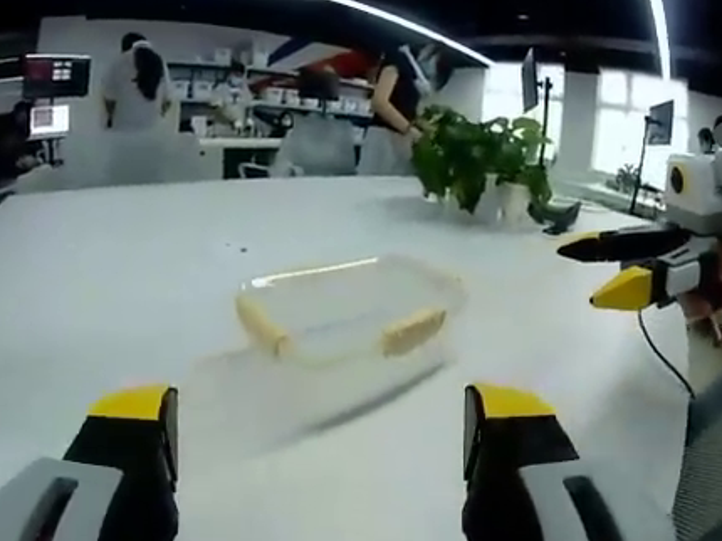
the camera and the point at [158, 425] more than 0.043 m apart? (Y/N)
Y
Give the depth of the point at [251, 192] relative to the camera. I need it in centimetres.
90.9 cm
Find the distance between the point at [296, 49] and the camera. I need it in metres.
5.061 m
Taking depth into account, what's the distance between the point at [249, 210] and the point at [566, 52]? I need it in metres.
6.157 m
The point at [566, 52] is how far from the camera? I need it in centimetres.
432.7 cm
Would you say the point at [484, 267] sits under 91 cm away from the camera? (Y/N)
Y
